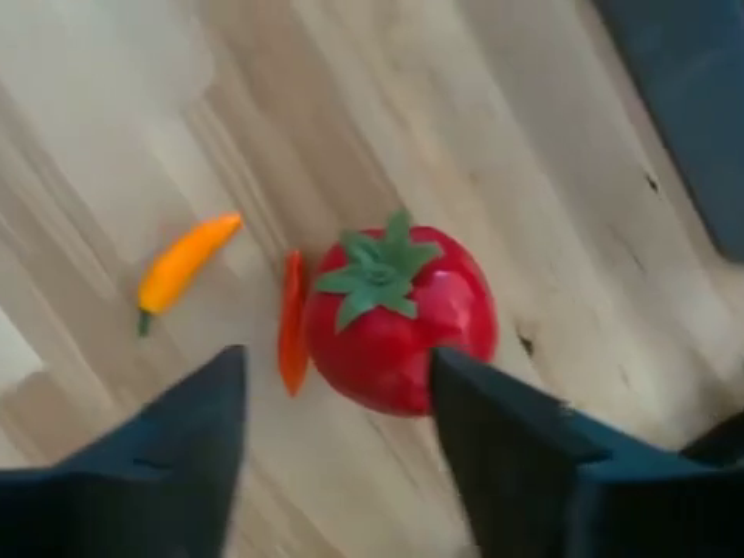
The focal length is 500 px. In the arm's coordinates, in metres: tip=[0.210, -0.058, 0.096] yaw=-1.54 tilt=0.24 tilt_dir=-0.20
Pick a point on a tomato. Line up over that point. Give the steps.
Tomato: pixel (399, 299)
Where the gripper would land: (321, 315)
Error right in the image: about 0.022 m
Error up in the image: about 0.007 m
Image right, in the arm's axes = (cos(yaw), sin(yaw)) = (cos(-1.54), sin(-1.54)) = (0.031, -1.000)
Image up, in the arm's axes = (-sin(yaw), cos(yaw)) = (1.000, 0.031)
Move = error right * image right + error up * image up = 0.022 * (0.031, -1.000) + 0.007 * (1.000, 0.031) = (0.008, -0.022) m
Target = tip + move = (0.210, -0.058) + (0.008, -0.022) = (0.218, -0.080) m
Distance to move = sqrt(0.008^2 + (-0.022)^2) = 0.023 m
Lined up already (within 0.02 m)? 0.023 >= 0.02, so no
